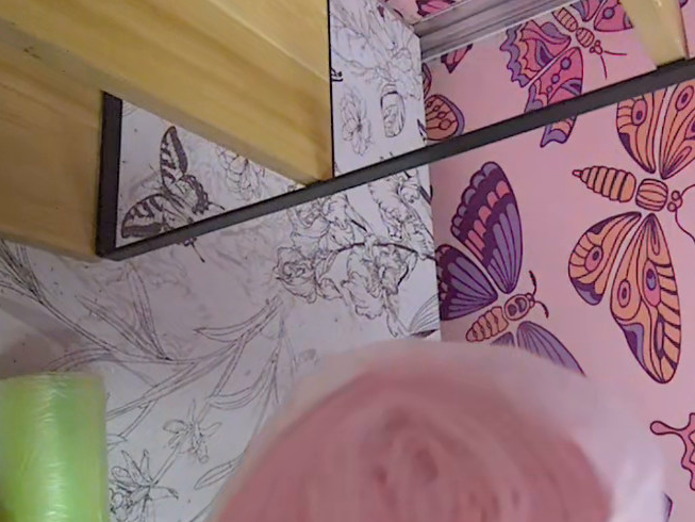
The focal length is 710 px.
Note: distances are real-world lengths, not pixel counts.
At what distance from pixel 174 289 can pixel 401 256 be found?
11.62 inches

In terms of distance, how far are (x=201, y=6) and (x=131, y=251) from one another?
0.547ft

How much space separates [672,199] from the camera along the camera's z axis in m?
0.696

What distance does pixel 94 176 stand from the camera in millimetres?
459

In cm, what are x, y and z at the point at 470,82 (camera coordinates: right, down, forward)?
(15.6, -20.6, 88.2)

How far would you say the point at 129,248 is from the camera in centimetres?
43.1

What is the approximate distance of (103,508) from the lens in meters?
0.385

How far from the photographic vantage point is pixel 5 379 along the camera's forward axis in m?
0.376

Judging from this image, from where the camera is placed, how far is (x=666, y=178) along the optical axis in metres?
0.703

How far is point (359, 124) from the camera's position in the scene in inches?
28.53

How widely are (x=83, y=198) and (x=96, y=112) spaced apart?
0.054m

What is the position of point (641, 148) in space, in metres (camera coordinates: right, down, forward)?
(0.313, -0.112, 0.725)

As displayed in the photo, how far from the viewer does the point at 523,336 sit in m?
0.771

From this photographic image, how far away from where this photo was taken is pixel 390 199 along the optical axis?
0.745 m

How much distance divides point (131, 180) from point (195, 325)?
0.098 metres

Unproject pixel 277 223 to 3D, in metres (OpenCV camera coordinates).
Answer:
(-0.053, -0.028, 0.597)
